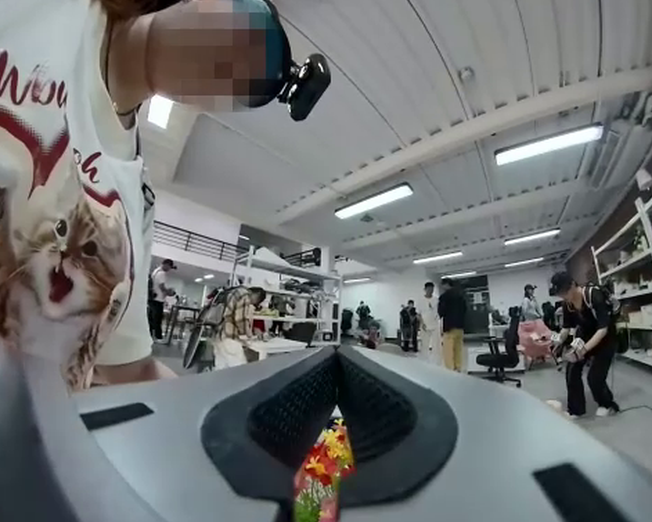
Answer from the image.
Prompt: The spot at (265, 143): more than 500 centimetres from the lens or not?
Response: No.

Prompt: Between the spot at (445, 238) and the spot at (183, 158), which is at greater depth?
Response: The spot at (445, 238).

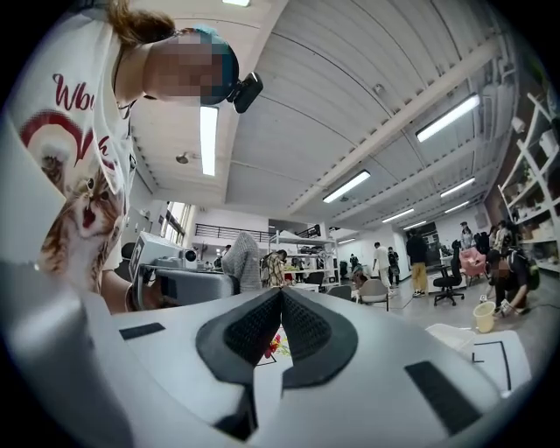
Prompt: The spot at (257, 203): more than 300 centimetres from the lens or not?
Response: Yes.

Prompt: Between the spot at (361, 193) and the spot at (180, 143), which is at greater depth?
Response: The spot at (361, 193).

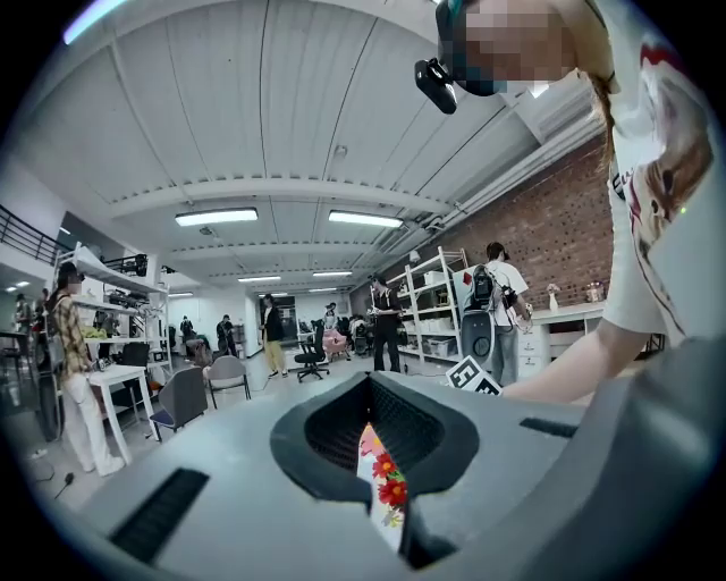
Prompt: The spot at (441, 259): more than 400 centimetres from the lens or not?
Response: No.

Prompt: Between the spot at (359, 264) and the spot at (301, 176), which is at greater depth?
Response: The spot at (359, 264).

